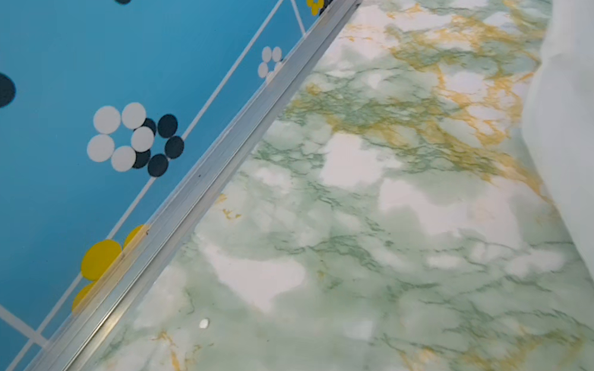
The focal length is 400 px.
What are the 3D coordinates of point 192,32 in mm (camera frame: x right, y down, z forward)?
(-75, -110, 323)

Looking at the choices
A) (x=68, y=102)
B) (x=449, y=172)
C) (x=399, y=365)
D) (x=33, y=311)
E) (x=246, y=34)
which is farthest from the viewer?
(x=246, y=34)

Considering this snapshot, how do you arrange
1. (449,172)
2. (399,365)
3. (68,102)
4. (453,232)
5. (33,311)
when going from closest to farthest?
(399,365) < (453,232) < (449,172) < (68,102) < (33,311)

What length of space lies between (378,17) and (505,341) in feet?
0.86

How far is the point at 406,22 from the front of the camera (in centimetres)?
32.0

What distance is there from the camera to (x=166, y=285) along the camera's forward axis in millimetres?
248

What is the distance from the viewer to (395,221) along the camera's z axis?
0.22m

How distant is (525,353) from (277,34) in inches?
13.16

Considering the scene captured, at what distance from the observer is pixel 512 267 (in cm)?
18.9

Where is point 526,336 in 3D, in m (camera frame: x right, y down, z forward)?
(0.108, 0.066, 0.171)

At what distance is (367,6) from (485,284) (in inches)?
9.97

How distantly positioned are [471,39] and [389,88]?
0.08 m

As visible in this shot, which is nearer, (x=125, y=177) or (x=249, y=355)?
(x=249, y=355)

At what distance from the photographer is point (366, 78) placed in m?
0.30

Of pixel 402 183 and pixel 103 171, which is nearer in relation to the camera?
pixel 402 183

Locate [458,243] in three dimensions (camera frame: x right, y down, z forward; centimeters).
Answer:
(8.9, 2.9, 20.5)

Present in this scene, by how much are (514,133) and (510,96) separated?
3.2 cm

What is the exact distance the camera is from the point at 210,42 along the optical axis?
1.111 ft

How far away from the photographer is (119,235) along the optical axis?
326mm

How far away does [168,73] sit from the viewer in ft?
1.05

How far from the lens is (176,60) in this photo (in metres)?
0.32

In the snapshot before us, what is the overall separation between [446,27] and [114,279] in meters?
0.31
